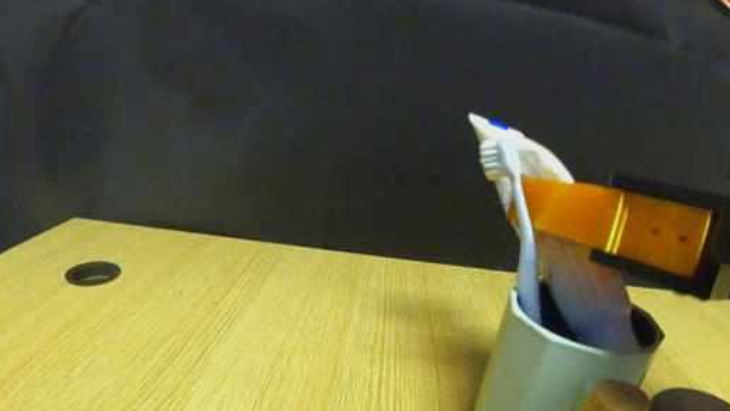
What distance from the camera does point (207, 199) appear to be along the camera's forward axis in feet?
1.594

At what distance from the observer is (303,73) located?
1.384 feet

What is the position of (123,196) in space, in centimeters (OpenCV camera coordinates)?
(-29.5, -2.2, 49.5)

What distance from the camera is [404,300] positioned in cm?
42.3

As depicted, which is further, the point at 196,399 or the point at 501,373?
the point at 196,399

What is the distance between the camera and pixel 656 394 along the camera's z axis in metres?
0.275

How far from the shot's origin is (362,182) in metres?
0.457

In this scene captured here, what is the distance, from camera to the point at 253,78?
1.406 ft

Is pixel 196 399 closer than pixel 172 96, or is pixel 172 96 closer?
pixel 196 399

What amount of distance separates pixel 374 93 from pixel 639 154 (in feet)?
0.914

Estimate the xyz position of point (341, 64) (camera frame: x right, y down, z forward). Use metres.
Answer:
(-0.024, -0.155, 0.413)

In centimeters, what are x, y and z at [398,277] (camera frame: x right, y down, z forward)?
(3.6, 8.7, 47.3)

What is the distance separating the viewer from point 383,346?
1.126ft

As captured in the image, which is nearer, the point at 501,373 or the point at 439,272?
the point at 501,373

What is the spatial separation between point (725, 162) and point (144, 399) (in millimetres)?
601

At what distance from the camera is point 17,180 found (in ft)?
1.547

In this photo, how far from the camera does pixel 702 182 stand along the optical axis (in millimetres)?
398

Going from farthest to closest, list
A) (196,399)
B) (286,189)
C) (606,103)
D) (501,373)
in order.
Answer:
1. (286,189)
2. (606,103)
3. (196,399)
4. (501,373)

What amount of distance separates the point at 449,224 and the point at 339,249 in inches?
4.95

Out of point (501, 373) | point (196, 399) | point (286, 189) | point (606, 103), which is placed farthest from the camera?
point (286, 189)

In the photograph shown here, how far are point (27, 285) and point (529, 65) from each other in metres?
0.565

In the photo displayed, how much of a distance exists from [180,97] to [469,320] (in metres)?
0.391

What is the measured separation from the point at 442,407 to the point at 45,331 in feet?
1.107
